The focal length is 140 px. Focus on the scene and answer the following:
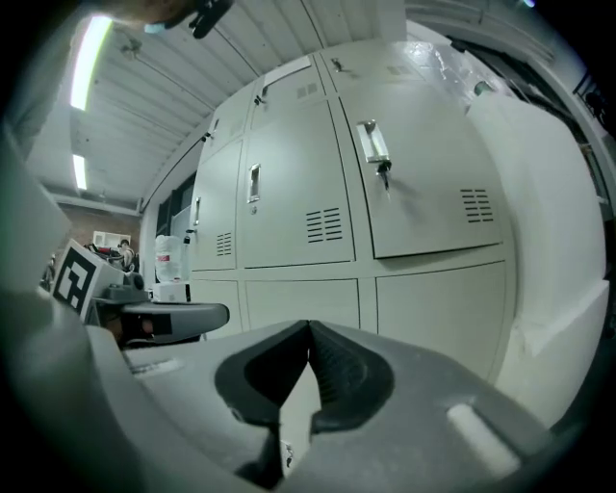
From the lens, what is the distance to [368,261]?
23.2 cm

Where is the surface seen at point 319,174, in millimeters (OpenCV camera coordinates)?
(21, -148, 278)

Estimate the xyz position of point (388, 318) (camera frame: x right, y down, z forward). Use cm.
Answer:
(13.2, 11.9, 21.0)

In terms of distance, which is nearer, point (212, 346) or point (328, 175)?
point (212, 346)

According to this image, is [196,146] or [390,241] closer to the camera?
[390,241]

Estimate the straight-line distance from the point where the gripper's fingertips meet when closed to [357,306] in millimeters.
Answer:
162

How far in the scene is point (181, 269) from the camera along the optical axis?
122.6 cm

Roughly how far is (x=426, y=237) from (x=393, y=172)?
119 millimetres

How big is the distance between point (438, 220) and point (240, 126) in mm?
649

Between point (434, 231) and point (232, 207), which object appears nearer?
point (434, 231)

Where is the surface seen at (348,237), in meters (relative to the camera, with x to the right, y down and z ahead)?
(0.070, -0.017, 0.247)

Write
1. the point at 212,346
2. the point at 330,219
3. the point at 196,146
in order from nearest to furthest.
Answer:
the point at 212,346 → the point at 330,219 → the point at 196,146

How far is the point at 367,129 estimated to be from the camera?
0.741 feet

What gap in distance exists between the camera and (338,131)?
0.267 metres

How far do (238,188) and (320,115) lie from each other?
11.50 inches

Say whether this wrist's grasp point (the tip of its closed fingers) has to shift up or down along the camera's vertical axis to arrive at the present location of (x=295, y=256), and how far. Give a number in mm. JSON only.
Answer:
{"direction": "up", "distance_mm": 34}

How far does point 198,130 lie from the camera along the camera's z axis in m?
1.378

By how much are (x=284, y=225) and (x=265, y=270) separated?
4.20 inches

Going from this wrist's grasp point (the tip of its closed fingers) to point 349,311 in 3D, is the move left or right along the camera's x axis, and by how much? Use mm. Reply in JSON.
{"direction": "right", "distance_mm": 78}

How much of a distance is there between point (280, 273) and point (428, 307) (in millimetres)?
280

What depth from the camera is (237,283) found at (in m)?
0.344

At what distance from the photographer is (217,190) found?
41.3 centimetres

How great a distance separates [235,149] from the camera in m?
0.400

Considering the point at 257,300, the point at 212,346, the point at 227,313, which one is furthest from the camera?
the point at 257,300

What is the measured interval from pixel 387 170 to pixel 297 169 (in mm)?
186

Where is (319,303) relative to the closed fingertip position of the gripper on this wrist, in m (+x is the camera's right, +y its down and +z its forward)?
(0.026, 0.053, 0.152)

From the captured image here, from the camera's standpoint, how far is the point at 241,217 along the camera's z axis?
1.162 ft
